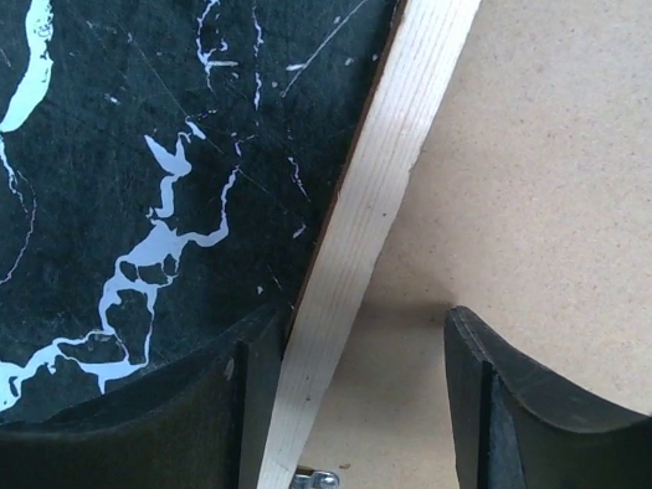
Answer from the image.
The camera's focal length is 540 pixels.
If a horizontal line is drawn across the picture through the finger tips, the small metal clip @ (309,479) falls below it.
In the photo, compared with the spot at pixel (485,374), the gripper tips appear higher.
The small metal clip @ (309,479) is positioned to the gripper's left.
